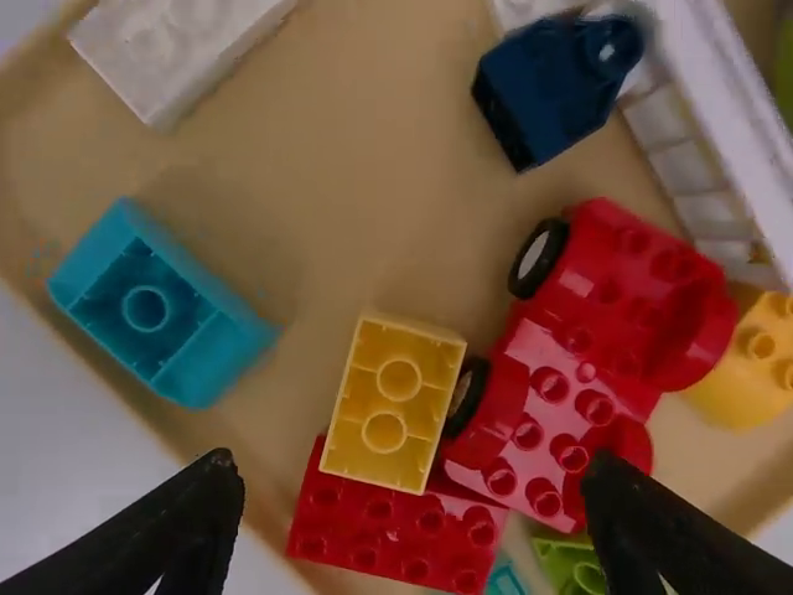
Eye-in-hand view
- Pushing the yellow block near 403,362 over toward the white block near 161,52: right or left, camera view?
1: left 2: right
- 1
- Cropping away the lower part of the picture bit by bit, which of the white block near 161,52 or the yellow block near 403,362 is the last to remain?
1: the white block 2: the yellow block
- 1
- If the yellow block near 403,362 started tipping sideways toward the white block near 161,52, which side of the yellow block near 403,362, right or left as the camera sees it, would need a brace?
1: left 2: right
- 1
